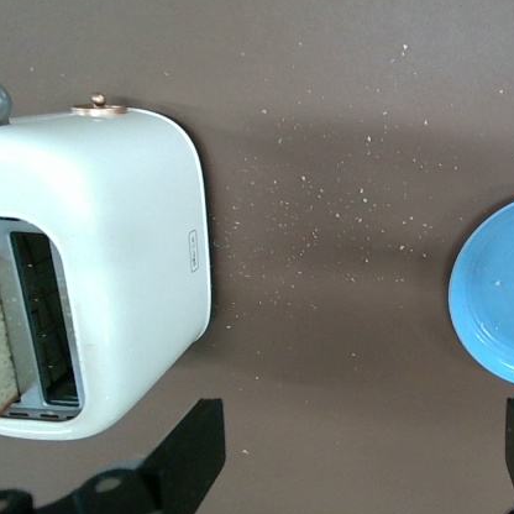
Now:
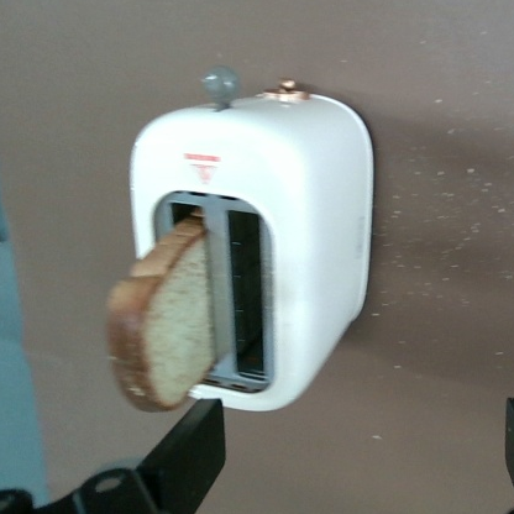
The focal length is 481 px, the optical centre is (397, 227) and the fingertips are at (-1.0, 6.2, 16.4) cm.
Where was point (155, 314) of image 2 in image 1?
out of view
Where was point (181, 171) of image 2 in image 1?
out of view
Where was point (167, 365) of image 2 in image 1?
out of view
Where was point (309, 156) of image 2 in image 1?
[99, 171]
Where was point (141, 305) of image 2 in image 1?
out of view
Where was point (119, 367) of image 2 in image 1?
out of view
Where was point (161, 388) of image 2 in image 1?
out of view
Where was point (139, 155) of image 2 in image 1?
out of view
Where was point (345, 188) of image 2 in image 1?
[158, 202]
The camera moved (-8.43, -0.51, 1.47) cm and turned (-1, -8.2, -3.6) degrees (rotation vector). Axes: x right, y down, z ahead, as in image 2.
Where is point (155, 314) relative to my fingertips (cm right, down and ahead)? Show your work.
Match in image 1: out of view, so can't triangulate
Depth by eye: about 27.2 cm
Right of the camera = (x - centre x) * depth / focal length = (155 - 397) * 27.2 / 481 = -13.7 cm
Down from the camera = (y - centre y) * depth / focal length = (314 - 227) * 27.2 / 481 = 4.9 cm
From the fingertips = (right, down, depth) - fingertips = (-13.7, 4.9, 27.2) - (-1.0, 6.2, 16.4) = (-12.7, -1.3, 10.8) cm
Is that point where the fingertips would close? no
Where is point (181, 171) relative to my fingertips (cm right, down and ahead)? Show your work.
Match in image 1: out of view, so can't triangulate
Depth by eye: about 30.0 cm
Right of the camera: about -13.6 cm
Down from the camera: about -3.6 cm
From the fingertips = (right, down, depth) - fingertips = (-13.6, -3.6, 30.0) - (-1.0, 6.2, 16.4) = (-12.6, -9.8, 13.6) cm
Is that point where the fingertips would close? no
